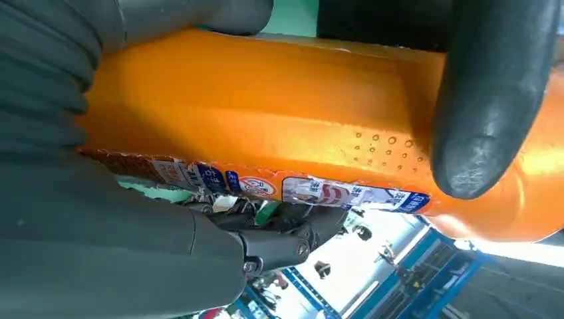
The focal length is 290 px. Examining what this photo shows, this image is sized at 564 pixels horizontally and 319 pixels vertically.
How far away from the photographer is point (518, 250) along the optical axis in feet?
9.19
